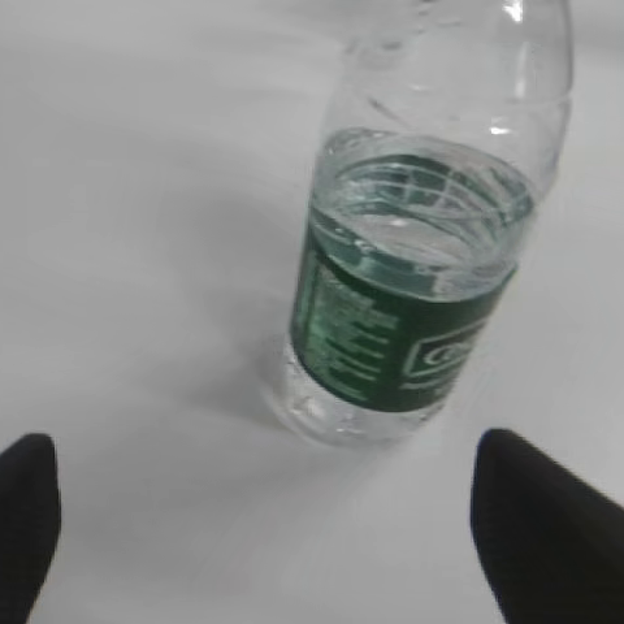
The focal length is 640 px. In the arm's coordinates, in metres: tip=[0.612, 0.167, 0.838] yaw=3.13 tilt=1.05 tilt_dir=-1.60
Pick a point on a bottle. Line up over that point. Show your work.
Bottle: at (447, 117)
Spot straight below the gripper: (248, 604)
Gap right in the image ≈ 0.114 m
Gap up in the image ≈ 0.269 m
Image right, in the arm's axes = (cos(yaw), sin(yaw)) = (cos(3.13), sin(3.13)) = (-1.000, 0.012)
Image up, in the arm's axes = (-sin(yaw), cos(yaw)) = (-0.012, -1.000)
Move = gap right × image right + gap up × image up = 0.114 × (-1.000, 0.012) + 0.269 × (-0.012, -1.000) = (-0.117, -0.268) m
Target = tip + move = (0.612, 0.167) + (-0.117, -0.268) = (0.495, -0.101) m
Length of the move = √((-0.117)² + (-0.268)²) = 0.292 m
Lined up already (within 0.02 m)? 0.292 ≥ 0.02, so no
